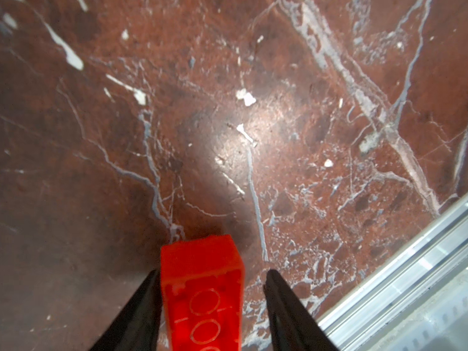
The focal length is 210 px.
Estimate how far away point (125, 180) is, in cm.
8.5
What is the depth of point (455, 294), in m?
0.177
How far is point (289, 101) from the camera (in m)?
0.092
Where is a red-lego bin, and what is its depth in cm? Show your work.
Location: (201, 265)
Edge pixels: (161, 292), (242, 292)
Apparent size = 242 − 161 = 81 px
True size ≈ 3.2 cm
Distance from the camera = focal length × true size ÷ apparent size = 210 × 3.2 ÷ 81 = 8.3 cm
